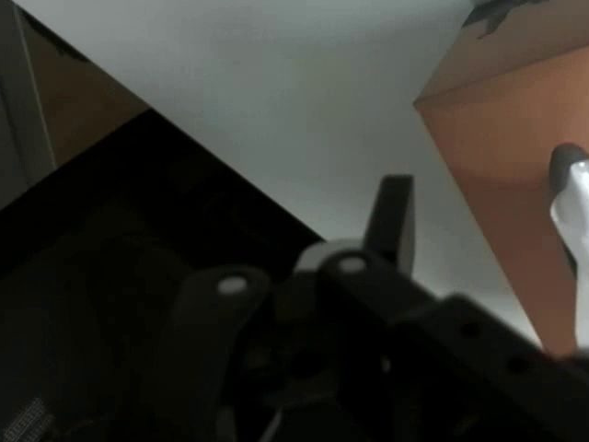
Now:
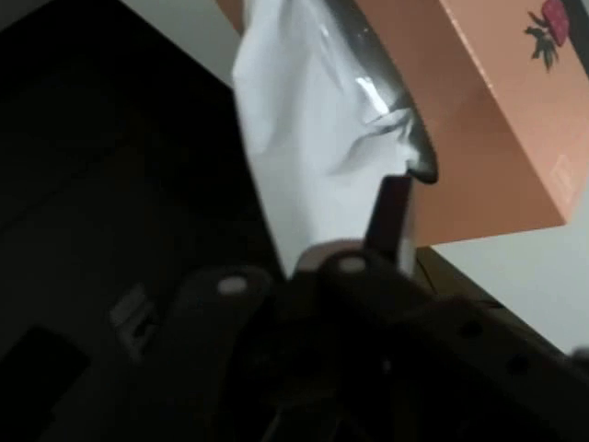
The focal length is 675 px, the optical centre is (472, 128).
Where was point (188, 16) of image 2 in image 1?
[308, 183]
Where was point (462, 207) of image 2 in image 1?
out of view
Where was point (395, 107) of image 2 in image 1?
out of view
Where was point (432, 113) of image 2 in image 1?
out of view
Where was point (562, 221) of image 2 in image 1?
out of view
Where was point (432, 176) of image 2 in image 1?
out of view
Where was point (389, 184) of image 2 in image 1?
on the gripper
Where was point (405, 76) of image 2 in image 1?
out of view
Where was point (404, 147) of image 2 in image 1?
out of view
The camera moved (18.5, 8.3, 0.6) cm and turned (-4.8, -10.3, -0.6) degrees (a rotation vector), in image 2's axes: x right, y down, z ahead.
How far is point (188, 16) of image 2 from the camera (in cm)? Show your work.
In image 1: (308, 183)
Lens distortion: small
With the camera's turn undone = (308, 183) rotated by (4.8, 10.3, 0.6) degrees = (433, 124)
Shift in x = 433 - 188 = 245 px
Pixels from centre = 433 - 472 = -39 px
Depth = (focal length * move right - pixels from centre * move ahead) / shift = (675 * 18.5 - (-39) * 0.6) / 245 = (12487.5 - (-23.4)) / 245 = 12510.9 / 245 = 51.1 cm
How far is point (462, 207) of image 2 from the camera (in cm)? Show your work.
In image 1: out of view, so can't triangulate
Depth ~ 33.6 cm
